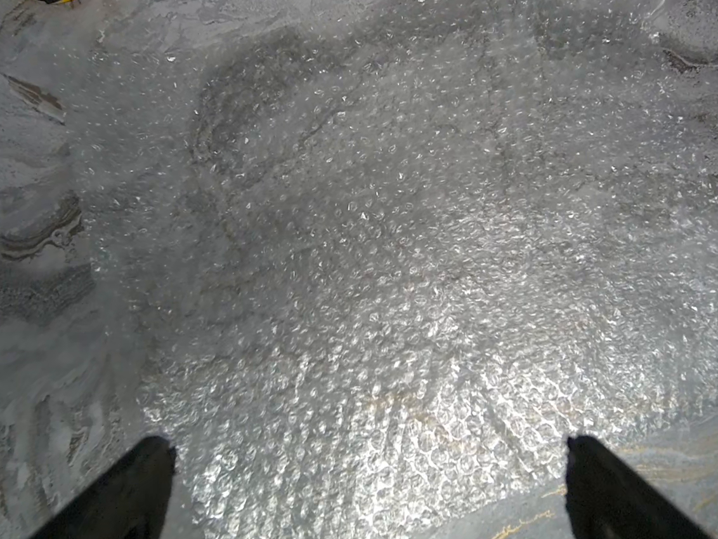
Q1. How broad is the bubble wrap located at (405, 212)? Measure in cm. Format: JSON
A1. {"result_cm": 41}

